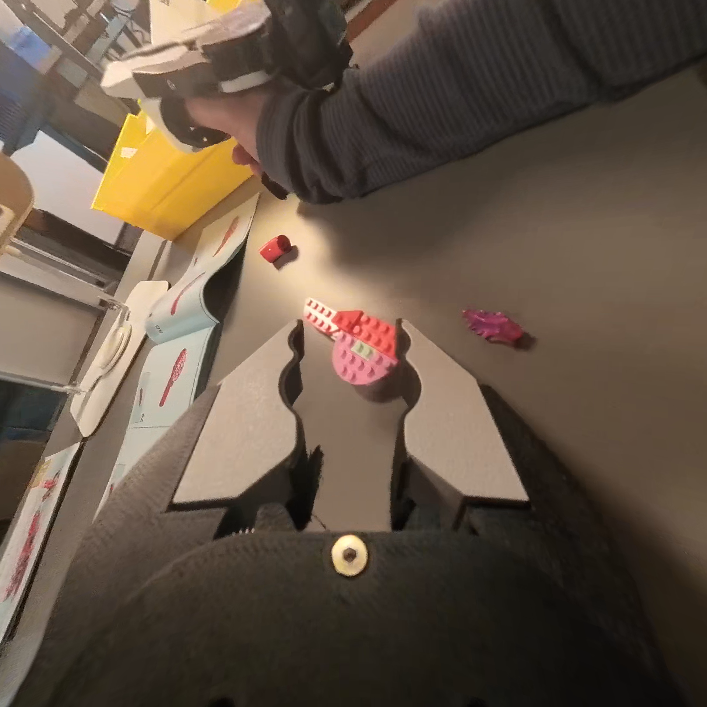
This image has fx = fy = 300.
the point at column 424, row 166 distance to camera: 19.6 cm
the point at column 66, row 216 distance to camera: 358.3 cm
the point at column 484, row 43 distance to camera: 14.0 cm
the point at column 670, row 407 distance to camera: 9.7 cm
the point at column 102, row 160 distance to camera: 187.5 cm
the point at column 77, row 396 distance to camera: 46.0 cm
